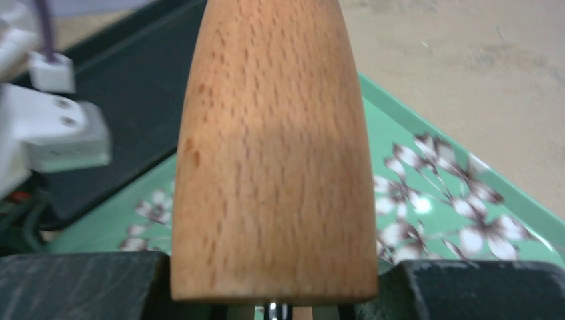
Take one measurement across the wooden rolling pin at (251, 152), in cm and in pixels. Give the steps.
Actual size ≈ 5.0 cm
Edges: (178, 152), (368, 152)
Apparent size = 368 − 178 = 190 px
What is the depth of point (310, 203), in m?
0.066
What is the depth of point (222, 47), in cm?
7.5
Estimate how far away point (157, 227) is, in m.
0.106
